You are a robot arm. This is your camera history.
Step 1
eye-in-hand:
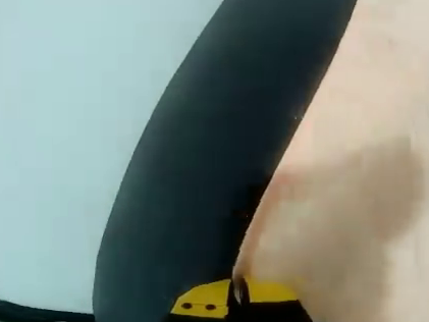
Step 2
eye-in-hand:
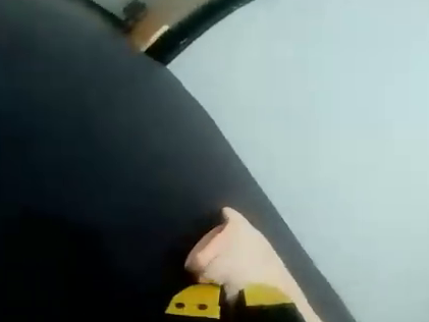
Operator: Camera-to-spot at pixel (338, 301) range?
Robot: It's 44.2 cm away.
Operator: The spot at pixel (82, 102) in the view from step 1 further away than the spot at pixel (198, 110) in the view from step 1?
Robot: yes
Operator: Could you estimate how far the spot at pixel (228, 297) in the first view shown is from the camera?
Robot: Around 8.7 cm.
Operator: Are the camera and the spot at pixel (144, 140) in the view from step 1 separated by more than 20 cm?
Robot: yes
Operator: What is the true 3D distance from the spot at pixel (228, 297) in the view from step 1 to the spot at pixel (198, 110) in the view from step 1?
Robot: My estimate is 18.6 cm.
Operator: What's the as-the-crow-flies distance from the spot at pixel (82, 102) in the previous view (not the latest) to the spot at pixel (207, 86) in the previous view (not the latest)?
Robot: I'd say 21.6 cm.
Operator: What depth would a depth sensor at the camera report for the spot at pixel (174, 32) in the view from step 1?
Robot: It's roughly 35.5 cm from the lens.
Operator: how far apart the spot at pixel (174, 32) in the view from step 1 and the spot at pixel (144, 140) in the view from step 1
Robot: I'd say 21.8 cm.
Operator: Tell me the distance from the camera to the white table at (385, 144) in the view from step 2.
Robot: It's roughly 43.8 cm from the lens.
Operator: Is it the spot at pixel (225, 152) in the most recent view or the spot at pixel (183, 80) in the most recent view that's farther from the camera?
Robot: I'd go with the spot at pixel (183, 80) in the most recent view.
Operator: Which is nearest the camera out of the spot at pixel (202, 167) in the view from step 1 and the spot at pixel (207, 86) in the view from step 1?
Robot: The spot at pixel (202, 167) in the view from step 1 is in front.
